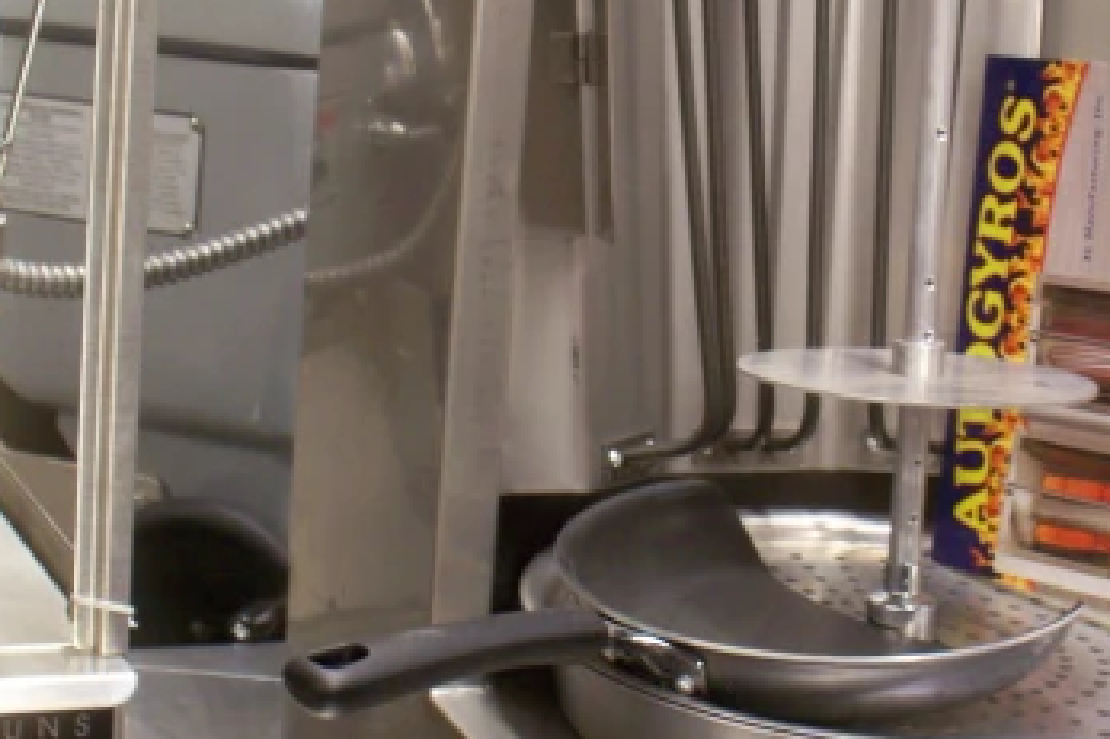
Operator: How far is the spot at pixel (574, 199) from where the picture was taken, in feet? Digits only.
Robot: 5.3
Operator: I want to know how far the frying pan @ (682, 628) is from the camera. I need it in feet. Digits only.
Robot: 4.8
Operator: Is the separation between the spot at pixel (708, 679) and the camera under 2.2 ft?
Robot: no
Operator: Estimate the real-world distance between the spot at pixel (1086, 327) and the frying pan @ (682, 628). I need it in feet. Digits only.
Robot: 0.9
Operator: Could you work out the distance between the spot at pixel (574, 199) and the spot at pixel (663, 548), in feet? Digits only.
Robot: 0.6
